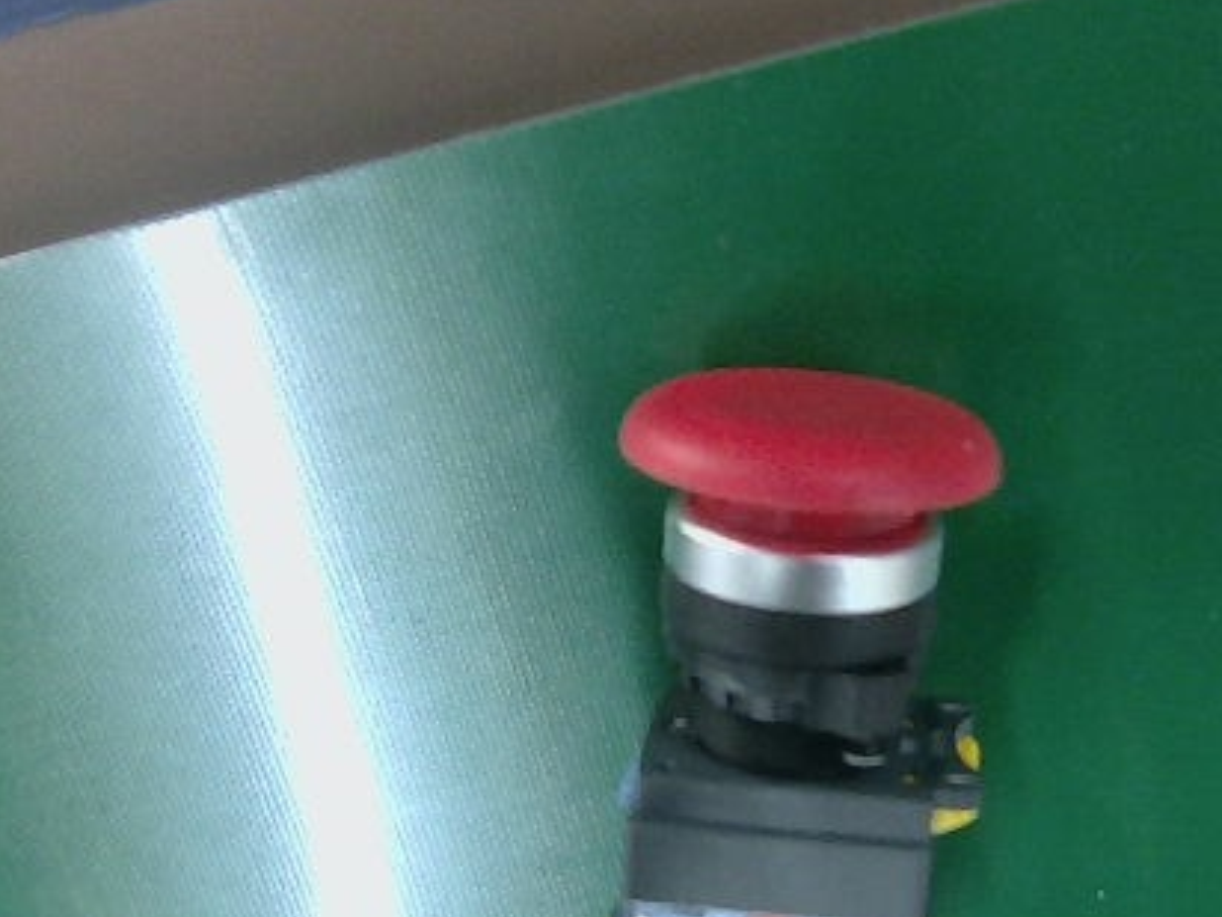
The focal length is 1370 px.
At its longest, the red button at [790, 458] measures roughly 39 mm.
